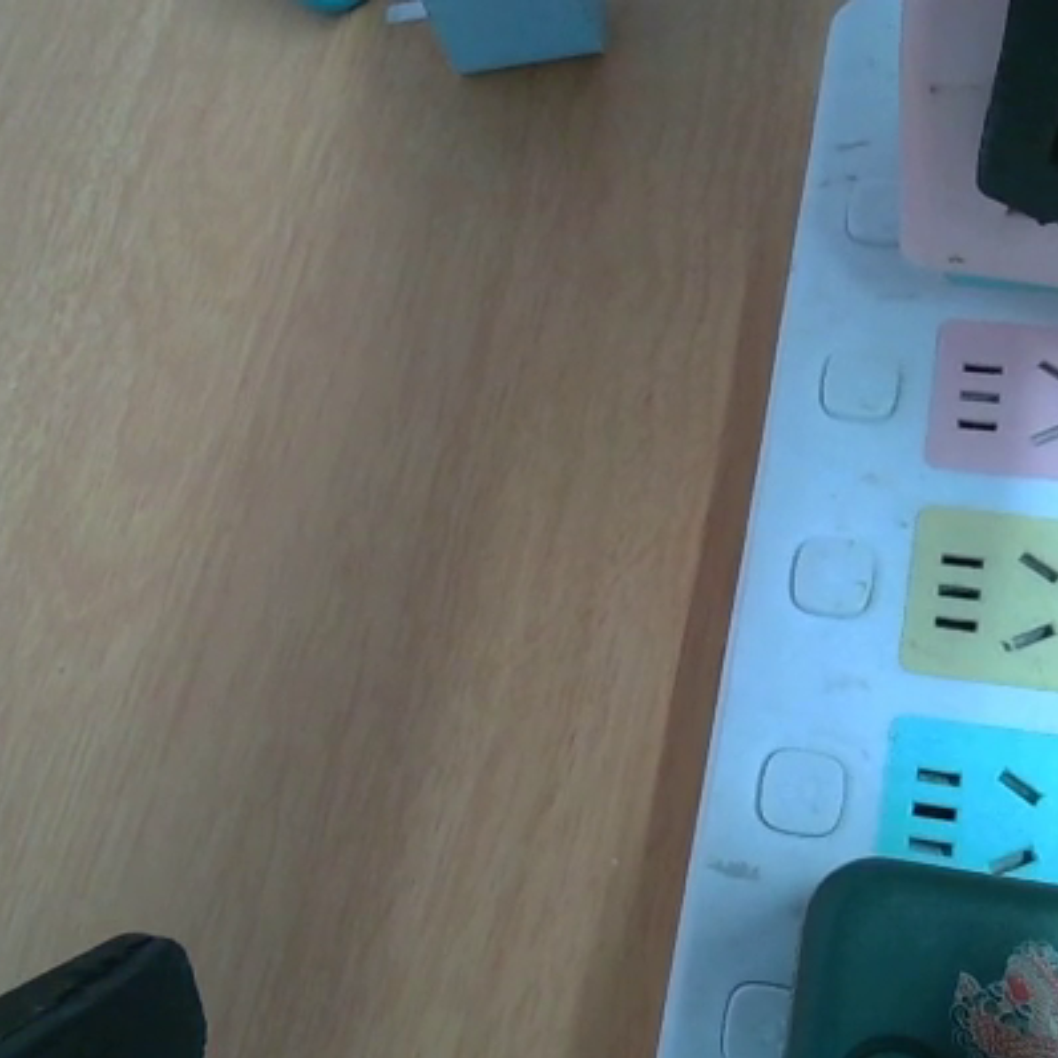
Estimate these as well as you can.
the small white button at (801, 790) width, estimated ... 1.5 centimetres
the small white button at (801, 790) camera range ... 19.0 centimetres
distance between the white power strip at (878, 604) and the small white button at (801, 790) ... 3.8 centimetres
